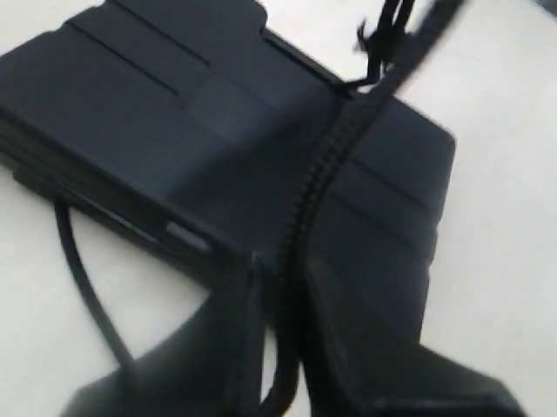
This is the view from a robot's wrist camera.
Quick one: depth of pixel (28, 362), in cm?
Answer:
21.1cm from the camera.
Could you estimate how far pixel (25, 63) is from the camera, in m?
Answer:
It's 0.231m away.
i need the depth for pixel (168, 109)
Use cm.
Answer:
25.2cm or so.
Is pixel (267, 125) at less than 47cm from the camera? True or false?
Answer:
True
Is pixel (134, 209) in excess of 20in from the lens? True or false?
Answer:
False
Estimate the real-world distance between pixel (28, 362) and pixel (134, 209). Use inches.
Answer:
Just about 3.5in.
